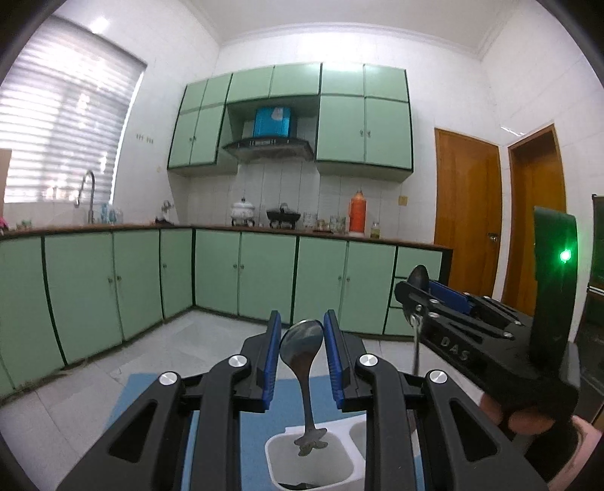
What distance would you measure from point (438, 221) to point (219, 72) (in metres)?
3.21

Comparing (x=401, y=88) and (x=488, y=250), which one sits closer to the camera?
(x=401, y=88)

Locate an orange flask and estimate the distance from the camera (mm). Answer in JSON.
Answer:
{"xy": [358, 212], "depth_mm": 1646}

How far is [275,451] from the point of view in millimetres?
161

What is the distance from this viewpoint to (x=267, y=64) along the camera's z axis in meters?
2.06

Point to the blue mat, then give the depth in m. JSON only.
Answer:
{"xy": [133, 387], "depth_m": 0.301}

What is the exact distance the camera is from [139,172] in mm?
1635

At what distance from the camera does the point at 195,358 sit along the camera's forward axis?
121.4cm

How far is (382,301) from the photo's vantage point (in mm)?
1628

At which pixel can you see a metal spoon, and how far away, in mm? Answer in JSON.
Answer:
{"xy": [304, 344], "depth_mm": 111}

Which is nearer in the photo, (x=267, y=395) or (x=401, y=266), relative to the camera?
(x=267, y=395)

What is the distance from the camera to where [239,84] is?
173.2 cm

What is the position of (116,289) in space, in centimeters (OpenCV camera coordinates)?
(-112.3, 19.5, 105.9)

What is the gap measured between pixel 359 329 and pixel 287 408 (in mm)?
1447

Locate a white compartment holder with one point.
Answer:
(279, 459)

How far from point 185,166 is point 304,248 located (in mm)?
1450

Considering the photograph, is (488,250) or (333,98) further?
(488,250)

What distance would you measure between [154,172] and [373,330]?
2.46 m

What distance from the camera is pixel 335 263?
1665mm

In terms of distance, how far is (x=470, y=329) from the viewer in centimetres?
9.7

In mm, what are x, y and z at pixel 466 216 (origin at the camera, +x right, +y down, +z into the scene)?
(1675, -410, 1903)
